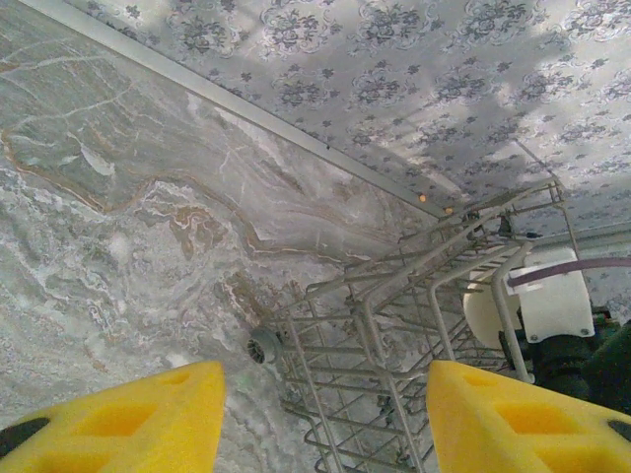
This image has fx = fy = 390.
Could you tell me whether the small wheel at 263,344 would fit into a gap 5 cm wide?
yes
Quick one: depth of the small wheel at 263,344 (centimetres)? A rough figure will do. Just the number.
33
